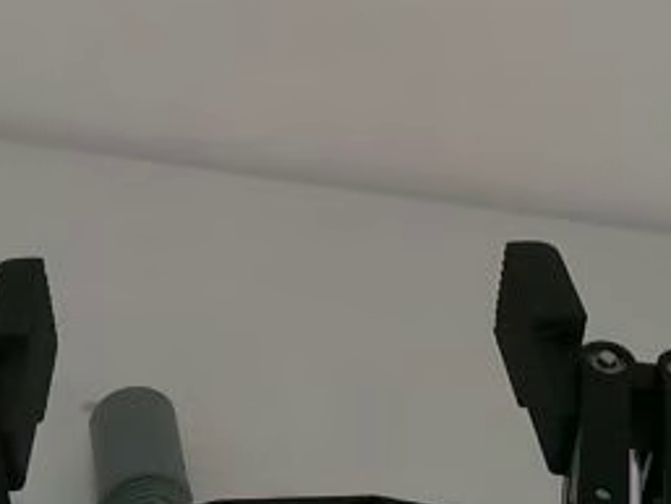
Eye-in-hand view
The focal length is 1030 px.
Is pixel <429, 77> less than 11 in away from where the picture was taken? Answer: No
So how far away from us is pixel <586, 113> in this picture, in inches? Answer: 17.4 in
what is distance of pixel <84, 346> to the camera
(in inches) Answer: 14.3 in
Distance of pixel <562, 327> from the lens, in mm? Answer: 162 mm
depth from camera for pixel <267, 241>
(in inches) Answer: 16.7 in
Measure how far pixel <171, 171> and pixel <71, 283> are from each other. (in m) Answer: 0.091 m
